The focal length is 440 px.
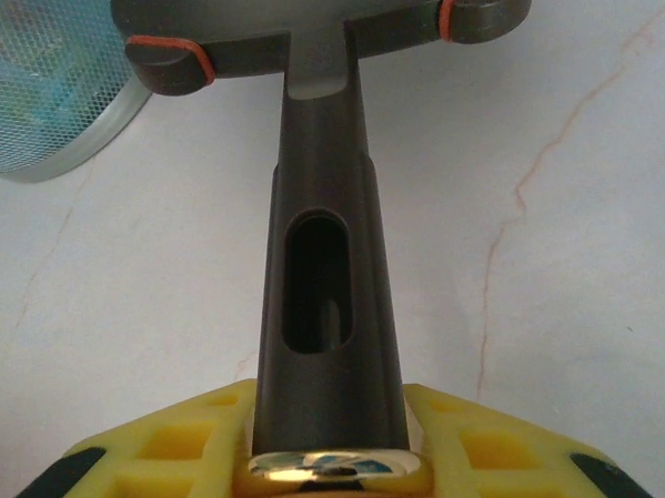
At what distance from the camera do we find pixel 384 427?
6.5 centimetres

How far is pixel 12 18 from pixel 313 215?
21.8cm

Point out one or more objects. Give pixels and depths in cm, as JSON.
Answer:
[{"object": "dark brush", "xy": [328, 261], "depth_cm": 8.5}, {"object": "blue-lined waste bin", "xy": [39, 83], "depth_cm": 23.1}]

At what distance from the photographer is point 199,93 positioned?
0.854ft

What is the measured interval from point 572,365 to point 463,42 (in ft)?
0.366

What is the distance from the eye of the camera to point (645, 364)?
0.141 meters

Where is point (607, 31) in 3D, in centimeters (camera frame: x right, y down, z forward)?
(11.3, -8.9, 17.8)

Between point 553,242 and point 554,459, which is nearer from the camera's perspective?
point 554,459

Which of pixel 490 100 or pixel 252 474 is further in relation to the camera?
pixel 490 100

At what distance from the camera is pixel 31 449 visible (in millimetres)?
229

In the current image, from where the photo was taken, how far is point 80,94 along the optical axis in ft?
0.813

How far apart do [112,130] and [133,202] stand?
57 mm

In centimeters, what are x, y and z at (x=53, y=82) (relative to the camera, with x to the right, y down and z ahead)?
(-15.1, -9.1, 23.4)

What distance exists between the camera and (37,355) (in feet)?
0.813

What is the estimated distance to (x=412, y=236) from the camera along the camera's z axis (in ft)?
0.603

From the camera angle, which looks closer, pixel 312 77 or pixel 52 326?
pixel 312 77

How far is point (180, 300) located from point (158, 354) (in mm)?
29

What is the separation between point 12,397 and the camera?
0.245 meters
